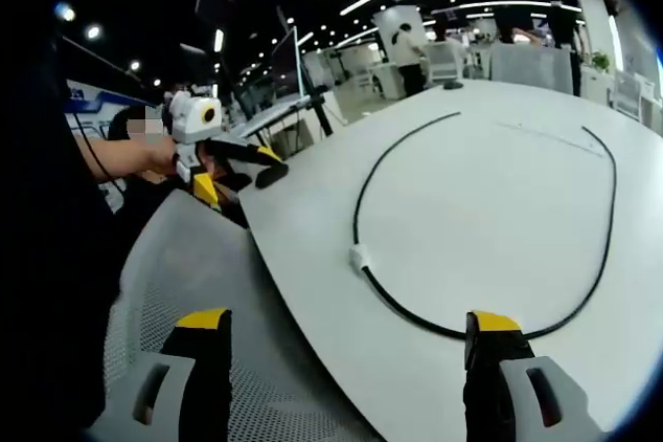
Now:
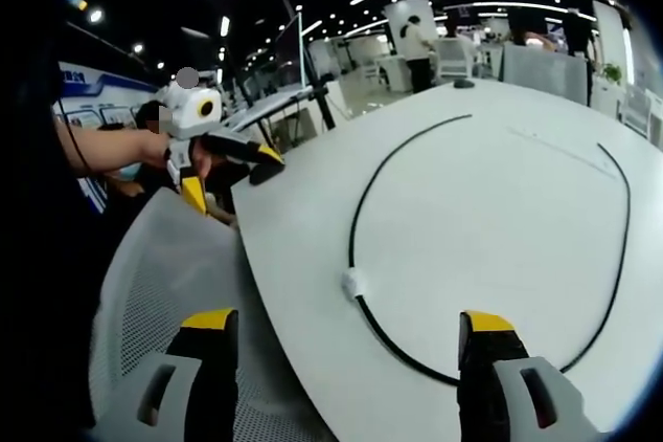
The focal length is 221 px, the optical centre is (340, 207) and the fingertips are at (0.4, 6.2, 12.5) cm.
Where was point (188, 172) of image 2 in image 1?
[198, 169]
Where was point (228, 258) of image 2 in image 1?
[241, 253]
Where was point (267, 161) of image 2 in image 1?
[270, 163]
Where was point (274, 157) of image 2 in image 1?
[276, 159]
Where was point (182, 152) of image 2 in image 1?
[190, 154]
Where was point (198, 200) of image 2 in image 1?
[211, 194]
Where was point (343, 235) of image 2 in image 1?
[347, 225]
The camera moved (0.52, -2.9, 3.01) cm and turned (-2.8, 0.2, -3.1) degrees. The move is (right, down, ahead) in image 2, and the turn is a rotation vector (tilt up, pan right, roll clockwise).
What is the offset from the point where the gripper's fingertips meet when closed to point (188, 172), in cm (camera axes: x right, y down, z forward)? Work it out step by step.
Match in image 1: (198, 169)
Lens distortion: significant, but it mostly cancels in the depth
Corrected for the turn = (198, 169) rotated by (2.8, -0.2, 3.1) degrees = (198, 150)
Shift in y = 150 - 172 = -22 px
Pixels from centre = 150 - 207 = -57 px
Depth = (focal length * move down - pixels from centre * move ahead) / shift = (221 * (-2.9) - (-57) * 3.01) / (-22) = (-640.9 - (-171.57)) / (-22) = -469.33 / (-22) = 21.3 cm
Right of the camera ~ -17.8 cm
Down from the camera ~ -4.1 cm
Offset = (right, down, depth) - fingertips = (-17.8, -4.1, 21.3) - (0.4, 6.2, 12.5) = (-18.2, -10.3, 8.8) cm
Between the fingers? no
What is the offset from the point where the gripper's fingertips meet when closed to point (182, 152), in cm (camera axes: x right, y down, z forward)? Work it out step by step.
Match in image 1: (190, 154)
Lens distortion: significant, but it mostly cancels in the depth
Corrected for the turn = (190, 154) rotated by (2.8, -0.2, 3.1) degrees = (190, 134)
Shift in y = 134 - 152 = -18 px
Pixels from centre = 134 - 207 = -73 px
Depth = (focal length * move down - pixels from centre * move ahead) / shift = (221 * (-2.9) - (-73) * 3.01) / (-18) = (-640.9 - (-219.73)) / (-18) = -421.17 / (-18) = 23.4 cm
Right of the camera ~ -21.2 cm
Down from the camera ~ -7.3 cm
Offset = (right, down, depth) - fingertips = (-21.2, -7.3, 23.4) - (0.4, 6.2, 12.5) = (-21.6, -13.5, 10.9) cm
Between the fingers? no
